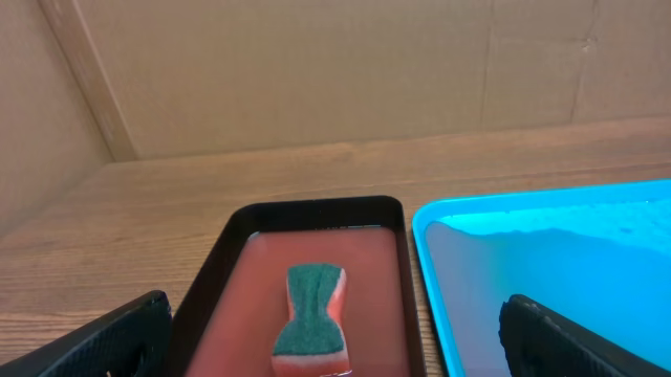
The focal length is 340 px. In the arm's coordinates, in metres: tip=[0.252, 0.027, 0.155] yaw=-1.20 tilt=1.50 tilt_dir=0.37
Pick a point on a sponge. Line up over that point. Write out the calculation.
Sponge: pixel (310, 347)
Spot straight below the gripper: below the image
Error right in the image ≈ -0.034 m
Error up in the image ≈ 0.085 m
Image right, in the arm's axes = (cos(yaw), sin(yaw)) = (cos(-1.20), sin(-1.20)) = (0.362, -0.932)
Image up, in the arm's axes = (-sin(yaw), cos(yaw)) = (0.932, 0.362)
Move = error right * image right + error up * image up = -0.034 * (0.362, -0.932) + 0.085 * (0.932, 0.362) = (0.067, 0.062) m
Target = tip + move = (0.252, 0.027) + (0.067, 0.062) = (0.319, 0.089) m
Length of the move = sqrt(0.067^2 + 0.062^2) = 0.091 m
Already lined up (within 0.02 m)? 0.091 >= 0.02, so no
